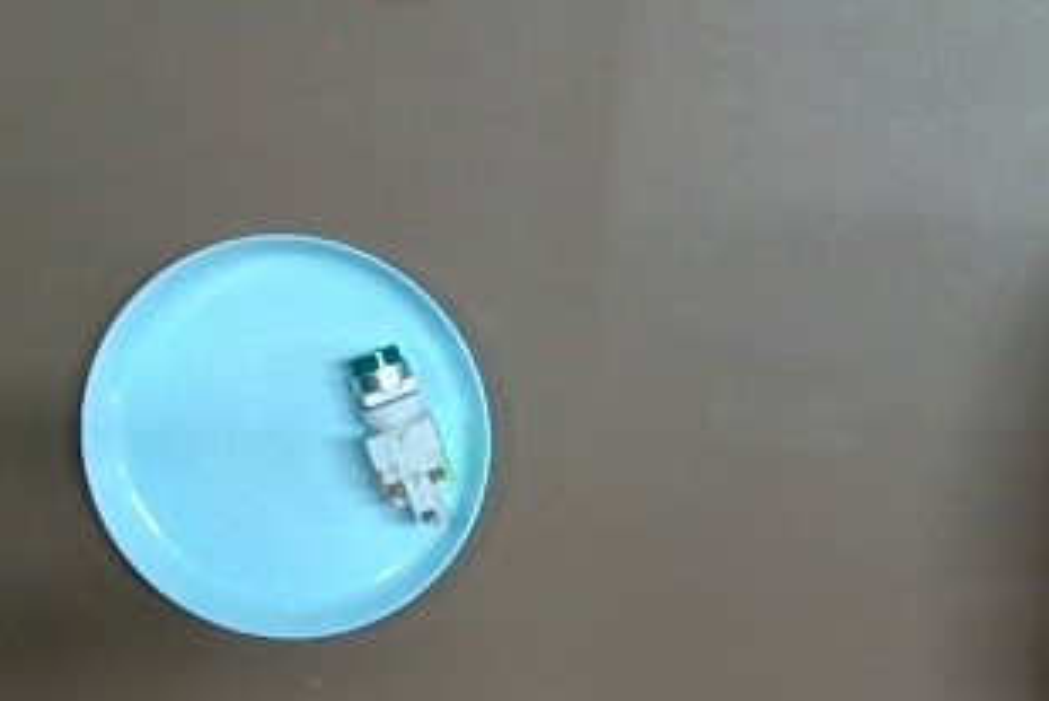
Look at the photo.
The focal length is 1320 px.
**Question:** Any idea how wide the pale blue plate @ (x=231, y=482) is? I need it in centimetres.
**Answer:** ~18.4 cm

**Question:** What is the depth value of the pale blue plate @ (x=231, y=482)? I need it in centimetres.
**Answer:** ~60.5 cm

